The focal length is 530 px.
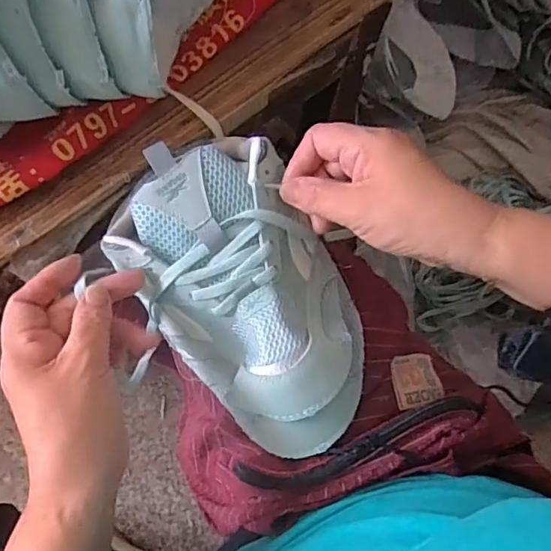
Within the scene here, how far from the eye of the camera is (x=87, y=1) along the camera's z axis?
0.942 feet

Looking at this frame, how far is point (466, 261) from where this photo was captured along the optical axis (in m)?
0.31

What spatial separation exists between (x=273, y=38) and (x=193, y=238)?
0.19 meters

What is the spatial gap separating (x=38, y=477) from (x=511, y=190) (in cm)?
80.1

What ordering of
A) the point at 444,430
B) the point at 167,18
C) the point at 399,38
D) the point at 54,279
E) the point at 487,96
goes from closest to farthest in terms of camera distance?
the point at 54,279 < the point at 444,430 < the point at 167,18 < the point at 399,38 < the point at 487,96

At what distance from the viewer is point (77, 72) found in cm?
31.6

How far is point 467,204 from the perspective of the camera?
307 millimetres

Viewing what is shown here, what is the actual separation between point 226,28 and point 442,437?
1.123 feet

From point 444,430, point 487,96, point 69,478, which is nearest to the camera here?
point 69,478

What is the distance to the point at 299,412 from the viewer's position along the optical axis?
336 mm

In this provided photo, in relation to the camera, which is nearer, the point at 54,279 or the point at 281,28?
the point at 54,279

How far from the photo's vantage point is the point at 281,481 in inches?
14.07

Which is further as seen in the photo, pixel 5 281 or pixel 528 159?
pixel 528 159

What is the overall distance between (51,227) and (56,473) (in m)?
0.18

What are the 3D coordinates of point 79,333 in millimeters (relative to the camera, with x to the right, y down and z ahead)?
(-116, 34, 310)

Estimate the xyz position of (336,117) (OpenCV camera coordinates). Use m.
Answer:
(0.063, -0.166, 0.571)

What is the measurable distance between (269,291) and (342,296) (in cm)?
7.4

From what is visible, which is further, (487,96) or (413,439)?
(487,96)

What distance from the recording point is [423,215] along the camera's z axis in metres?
0.31

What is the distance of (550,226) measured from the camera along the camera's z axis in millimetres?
299

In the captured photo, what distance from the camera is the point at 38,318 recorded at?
0.32 metres

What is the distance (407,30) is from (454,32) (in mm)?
102

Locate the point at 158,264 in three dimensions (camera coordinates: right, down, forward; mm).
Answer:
(-78, -7, 354)
